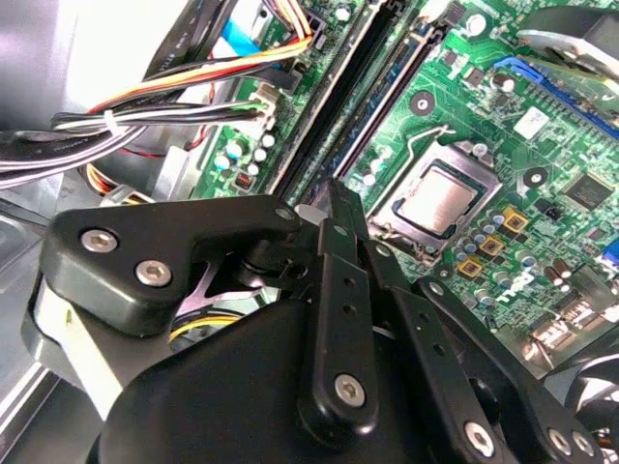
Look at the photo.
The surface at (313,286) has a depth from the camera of 4 inches.
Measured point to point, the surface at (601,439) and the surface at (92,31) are 13 inches apart.
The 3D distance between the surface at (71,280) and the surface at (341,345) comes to 2 inches.
